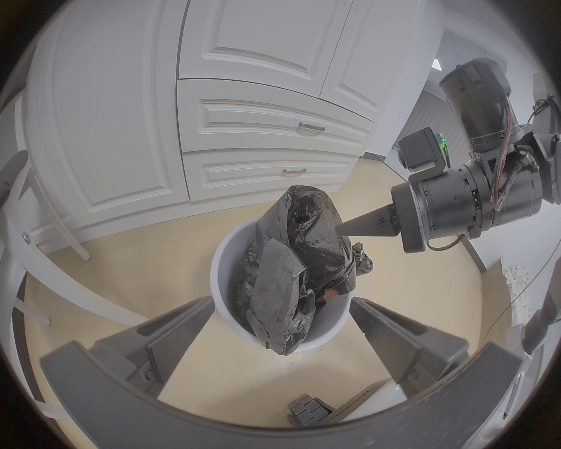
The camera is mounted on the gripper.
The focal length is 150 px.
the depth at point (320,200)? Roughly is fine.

22 cm

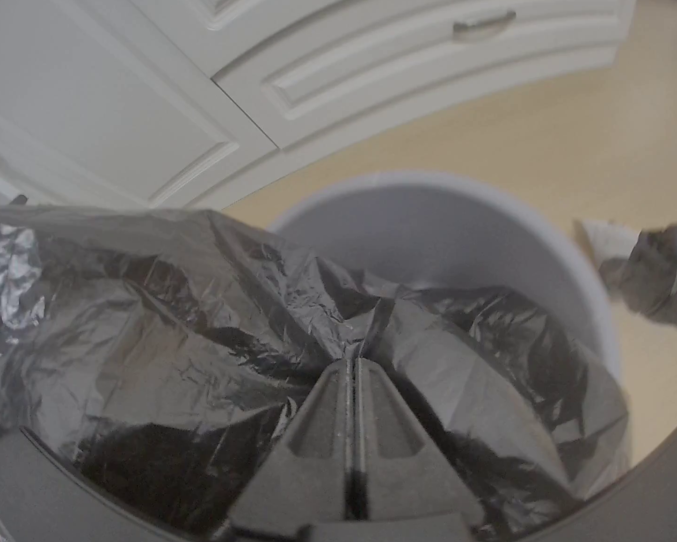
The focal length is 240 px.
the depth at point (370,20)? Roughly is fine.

21 cm

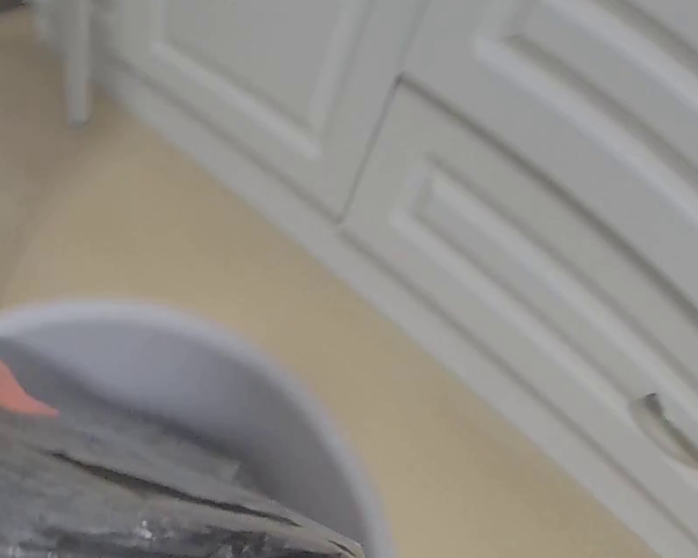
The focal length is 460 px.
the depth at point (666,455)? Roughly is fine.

37 cm

